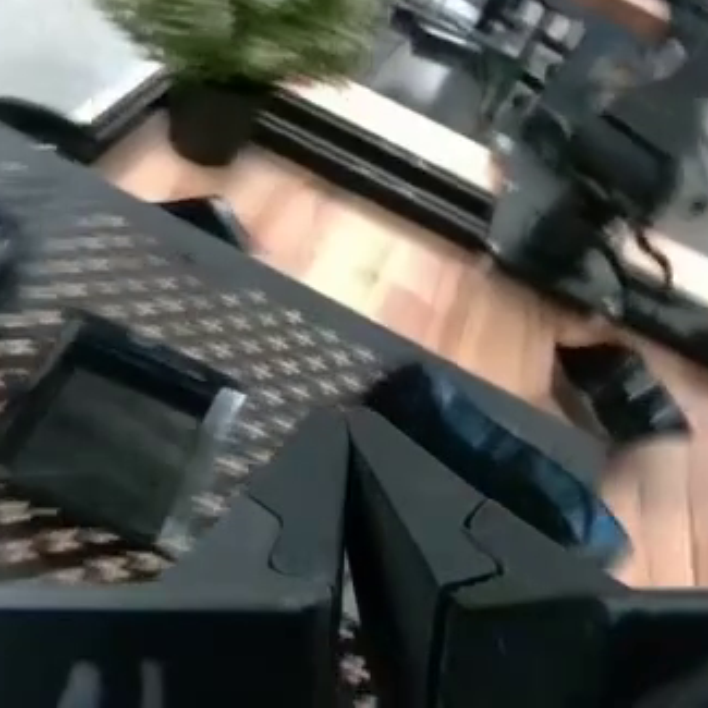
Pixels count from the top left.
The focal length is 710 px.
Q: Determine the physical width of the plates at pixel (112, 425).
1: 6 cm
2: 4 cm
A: 1
